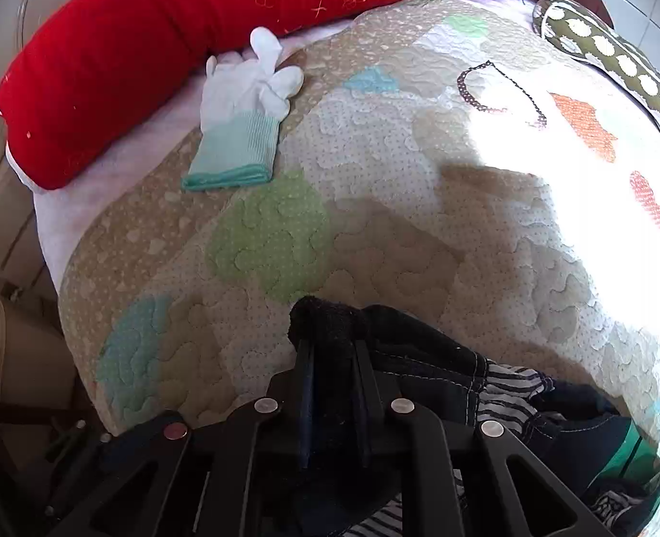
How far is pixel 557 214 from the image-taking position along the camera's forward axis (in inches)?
6.76

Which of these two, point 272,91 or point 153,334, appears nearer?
point 153,334

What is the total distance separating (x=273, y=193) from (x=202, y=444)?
16.6cm

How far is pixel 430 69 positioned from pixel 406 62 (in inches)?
1.02

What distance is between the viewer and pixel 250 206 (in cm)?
19.5

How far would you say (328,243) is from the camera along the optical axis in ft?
0.596

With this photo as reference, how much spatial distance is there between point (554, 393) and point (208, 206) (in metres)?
0.249

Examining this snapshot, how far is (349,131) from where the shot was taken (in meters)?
0.205

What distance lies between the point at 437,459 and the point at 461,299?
4.78 inches

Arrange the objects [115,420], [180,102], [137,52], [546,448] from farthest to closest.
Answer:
[180,102] > [137,52] > [115,420] > [546,448]

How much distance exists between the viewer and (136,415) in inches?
5.72

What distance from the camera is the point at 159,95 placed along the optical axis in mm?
245

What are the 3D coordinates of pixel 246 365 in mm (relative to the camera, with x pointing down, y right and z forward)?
(54, -47, 156)

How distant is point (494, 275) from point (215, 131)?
0.779 ft

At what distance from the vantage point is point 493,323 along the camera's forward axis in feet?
0.501

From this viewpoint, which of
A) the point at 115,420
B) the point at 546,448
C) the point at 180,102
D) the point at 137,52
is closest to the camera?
the point at 546,448

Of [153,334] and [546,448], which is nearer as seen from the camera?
[546,448]

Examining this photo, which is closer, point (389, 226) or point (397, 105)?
point (389, 226)

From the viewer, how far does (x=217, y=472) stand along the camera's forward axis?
1.95 inches

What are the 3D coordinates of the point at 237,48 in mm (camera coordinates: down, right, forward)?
(-258, -108, 263)

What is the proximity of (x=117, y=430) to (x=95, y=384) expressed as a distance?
3.8 centimetres

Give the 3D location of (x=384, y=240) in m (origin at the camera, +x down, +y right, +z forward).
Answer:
(-0.017, 0.033, 0.178)

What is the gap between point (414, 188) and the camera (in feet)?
0.611
